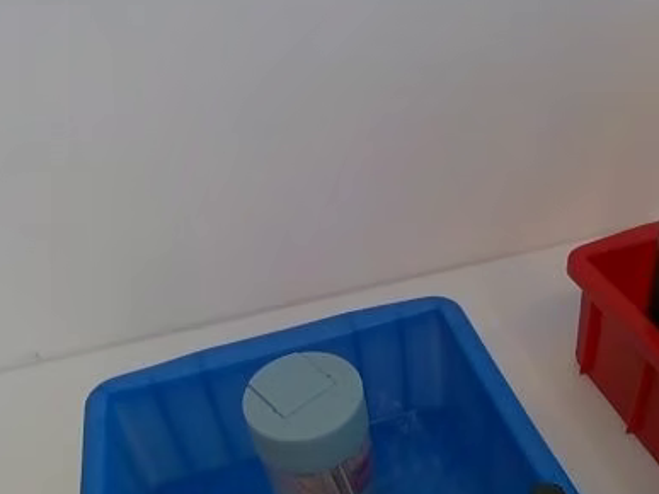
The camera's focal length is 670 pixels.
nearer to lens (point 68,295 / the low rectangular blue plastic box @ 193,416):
the low rectangular blue plastic box @ 193,416
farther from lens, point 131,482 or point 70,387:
point 70,387
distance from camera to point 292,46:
14.1 inches
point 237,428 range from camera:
12.6 inches
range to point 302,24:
13.9 inches
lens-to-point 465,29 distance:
14.6 inches
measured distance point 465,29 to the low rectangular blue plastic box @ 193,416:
9.8 inches
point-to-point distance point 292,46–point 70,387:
9.2 inches
